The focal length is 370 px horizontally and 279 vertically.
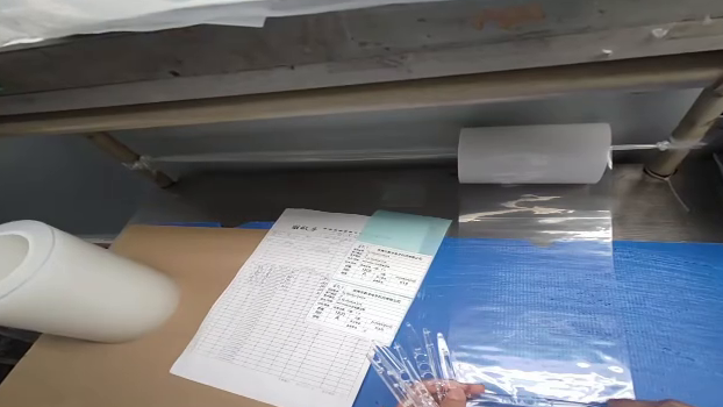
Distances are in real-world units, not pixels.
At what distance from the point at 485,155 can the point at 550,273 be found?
0.624 feet

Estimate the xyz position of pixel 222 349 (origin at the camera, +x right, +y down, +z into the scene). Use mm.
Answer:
(-153, 212, 392)

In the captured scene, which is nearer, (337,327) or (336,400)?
(336,400)

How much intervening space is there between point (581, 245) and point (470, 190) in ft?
0.51

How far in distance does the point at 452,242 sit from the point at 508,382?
20.4cm

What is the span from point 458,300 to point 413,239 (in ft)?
0.38

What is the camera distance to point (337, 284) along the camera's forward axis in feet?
1.37

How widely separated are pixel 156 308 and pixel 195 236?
15.2cm

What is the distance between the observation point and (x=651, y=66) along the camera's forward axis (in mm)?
167

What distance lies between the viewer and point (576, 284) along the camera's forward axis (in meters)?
0.34

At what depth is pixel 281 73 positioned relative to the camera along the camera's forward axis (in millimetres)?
209

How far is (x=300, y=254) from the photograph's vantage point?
467 mm

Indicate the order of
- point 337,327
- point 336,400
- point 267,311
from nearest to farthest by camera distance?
point 336,400 < point 337,327 < point 267,311

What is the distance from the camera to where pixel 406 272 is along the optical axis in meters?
0.41

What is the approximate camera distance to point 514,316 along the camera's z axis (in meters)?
0.34

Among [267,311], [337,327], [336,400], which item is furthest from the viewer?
[267,311]

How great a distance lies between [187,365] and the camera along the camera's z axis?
0.39m

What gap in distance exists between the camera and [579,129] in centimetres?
39.9

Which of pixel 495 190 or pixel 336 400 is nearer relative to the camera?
pixel 336 400

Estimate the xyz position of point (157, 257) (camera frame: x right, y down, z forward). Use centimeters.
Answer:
(-28.7, 10.4, 54.3)

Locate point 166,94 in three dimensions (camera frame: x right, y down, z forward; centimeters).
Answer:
(-10.9, -7.9, 23.7)

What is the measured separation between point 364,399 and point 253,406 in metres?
0.12
